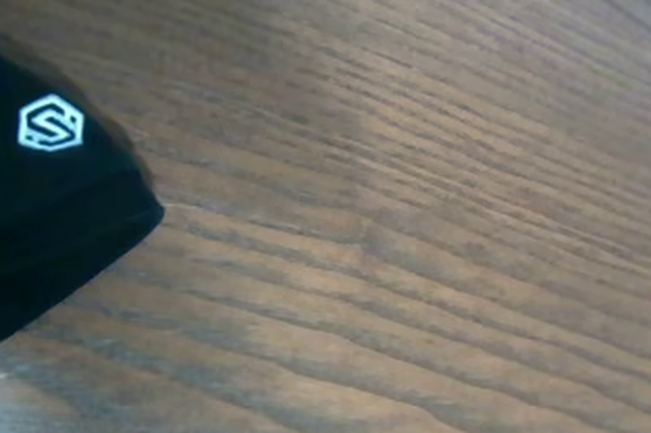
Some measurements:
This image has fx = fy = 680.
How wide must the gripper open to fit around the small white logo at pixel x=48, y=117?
0.7 in
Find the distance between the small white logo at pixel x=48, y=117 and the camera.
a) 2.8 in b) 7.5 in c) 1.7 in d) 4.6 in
b
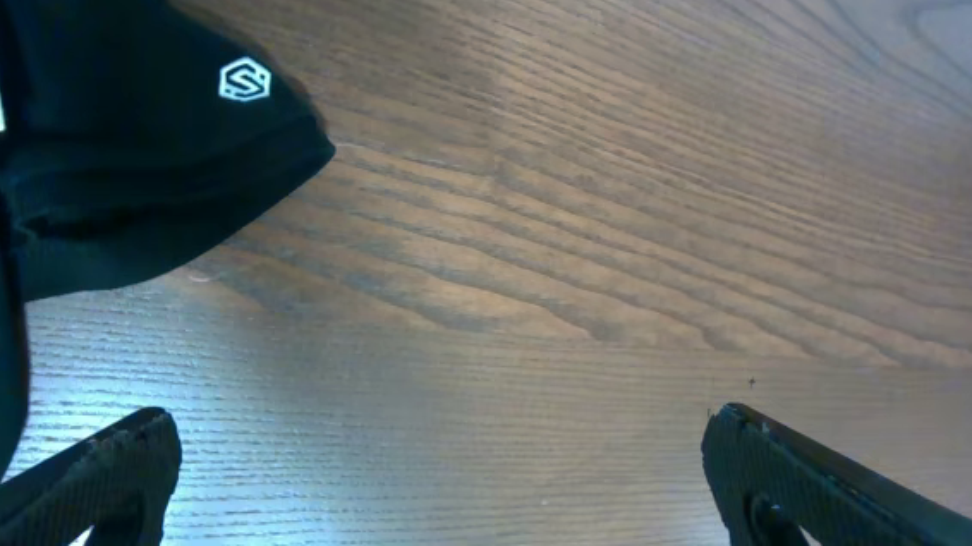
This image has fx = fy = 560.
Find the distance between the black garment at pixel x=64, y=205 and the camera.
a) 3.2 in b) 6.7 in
b
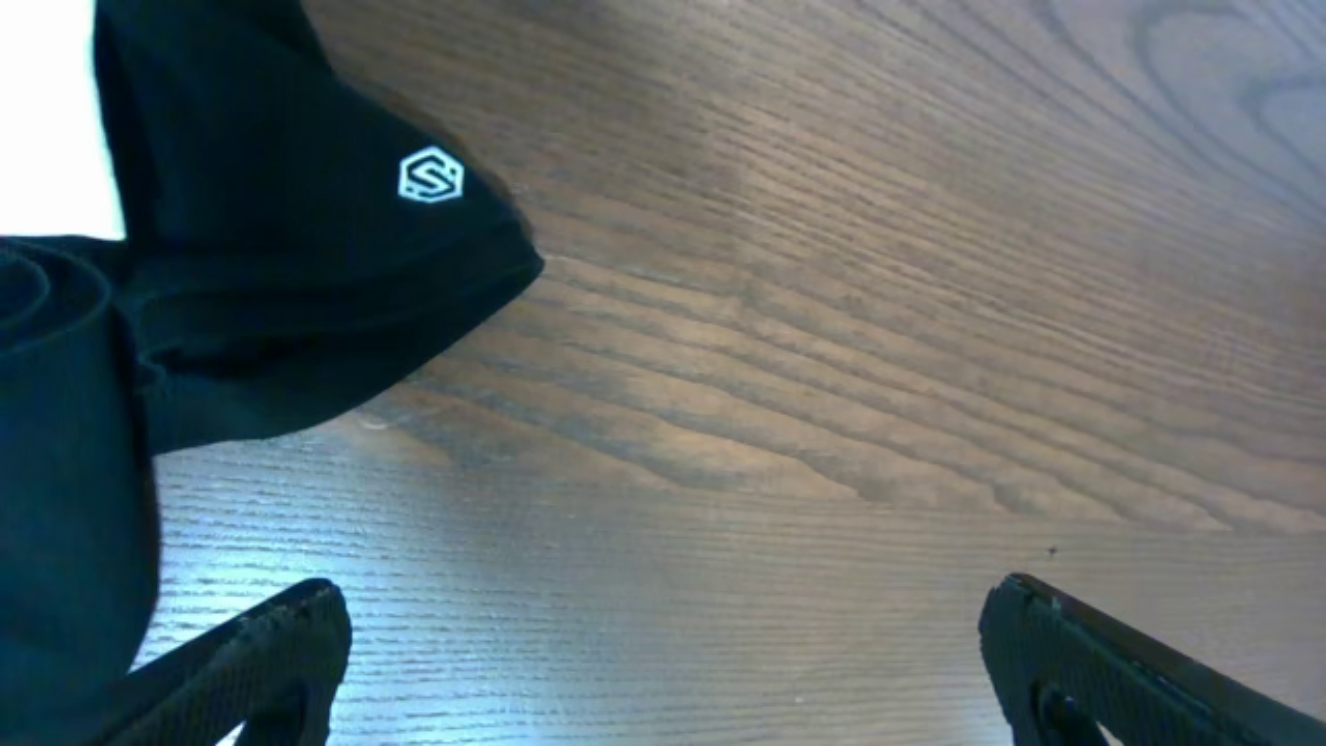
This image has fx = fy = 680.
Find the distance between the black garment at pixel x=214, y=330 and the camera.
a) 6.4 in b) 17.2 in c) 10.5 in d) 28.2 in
a
